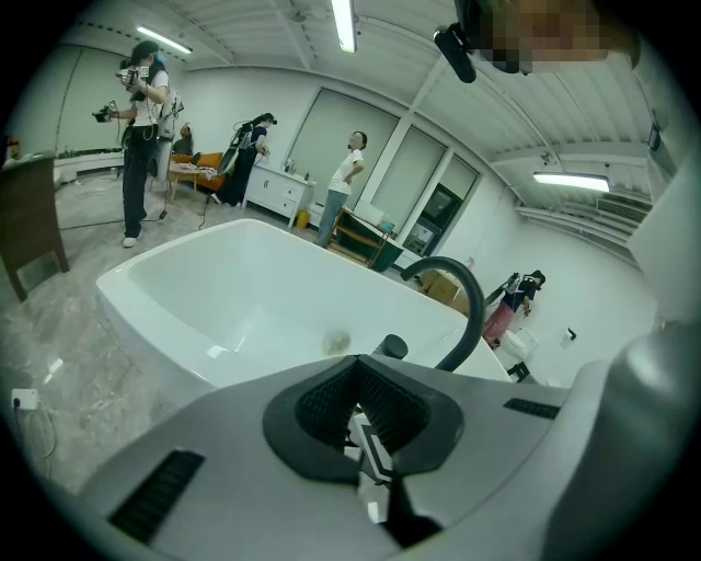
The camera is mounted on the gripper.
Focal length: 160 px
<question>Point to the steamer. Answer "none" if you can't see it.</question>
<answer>none</answer>
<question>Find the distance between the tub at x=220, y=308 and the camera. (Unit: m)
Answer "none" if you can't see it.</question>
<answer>0.59 m</answer>
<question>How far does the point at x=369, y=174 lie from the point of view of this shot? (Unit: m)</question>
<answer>2.66 m</answer>
